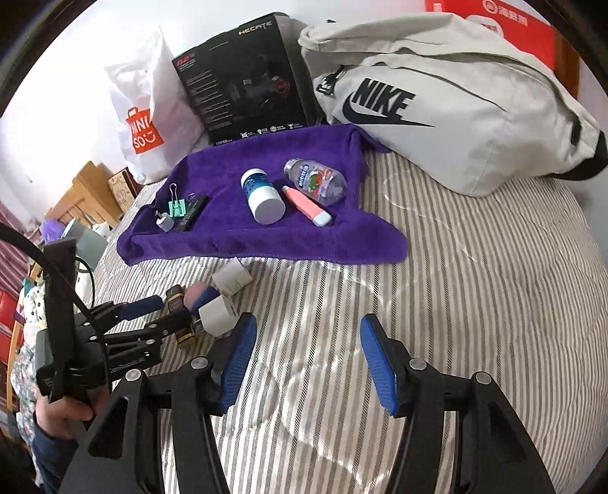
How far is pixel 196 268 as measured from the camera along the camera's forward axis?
0.26 m

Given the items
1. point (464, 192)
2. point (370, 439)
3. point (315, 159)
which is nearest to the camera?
point (370, 439)

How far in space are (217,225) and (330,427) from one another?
0.26 m

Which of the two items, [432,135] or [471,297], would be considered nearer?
[471,297]

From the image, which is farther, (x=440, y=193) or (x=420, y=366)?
(x=440, y=193)

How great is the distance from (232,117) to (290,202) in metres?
0.25

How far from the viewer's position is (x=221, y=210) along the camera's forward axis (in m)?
0.30

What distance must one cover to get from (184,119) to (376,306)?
465 mm

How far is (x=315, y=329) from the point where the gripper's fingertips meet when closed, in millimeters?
62

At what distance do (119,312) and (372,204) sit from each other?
309 millimetres

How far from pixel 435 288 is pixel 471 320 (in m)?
0.04

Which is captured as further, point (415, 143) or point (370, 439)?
point (415, 143)

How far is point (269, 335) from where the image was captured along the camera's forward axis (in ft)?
0.63

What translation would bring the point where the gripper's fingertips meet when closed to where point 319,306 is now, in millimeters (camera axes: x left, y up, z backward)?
(-8, -5, -69)

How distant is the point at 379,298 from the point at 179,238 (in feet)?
0.74

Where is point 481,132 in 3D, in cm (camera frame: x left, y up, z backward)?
(-16.1, 11.8, -15.0)

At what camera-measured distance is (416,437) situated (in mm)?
43

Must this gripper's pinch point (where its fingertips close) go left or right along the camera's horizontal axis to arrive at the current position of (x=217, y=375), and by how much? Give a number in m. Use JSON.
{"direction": "left", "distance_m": 0.033}

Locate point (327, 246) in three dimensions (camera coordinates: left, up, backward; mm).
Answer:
(-16, 11, -202)

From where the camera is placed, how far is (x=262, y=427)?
0.15m

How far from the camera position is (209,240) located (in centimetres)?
23.3

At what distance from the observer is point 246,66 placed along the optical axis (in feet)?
0.91

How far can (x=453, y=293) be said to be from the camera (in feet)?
0.56

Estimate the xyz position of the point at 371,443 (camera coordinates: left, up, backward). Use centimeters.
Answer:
(-4.5, -13.3, -12.5)

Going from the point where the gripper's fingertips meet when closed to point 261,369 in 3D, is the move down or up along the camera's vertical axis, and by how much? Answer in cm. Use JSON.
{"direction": "down", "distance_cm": 5.6}

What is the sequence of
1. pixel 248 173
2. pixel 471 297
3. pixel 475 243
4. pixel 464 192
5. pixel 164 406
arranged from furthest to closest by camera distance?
pixel 248 173, pixel 464 192, pixel 475 243, pixel 471 297, pixel 164 406

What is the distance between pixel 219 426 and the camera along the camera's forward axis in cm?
15.3
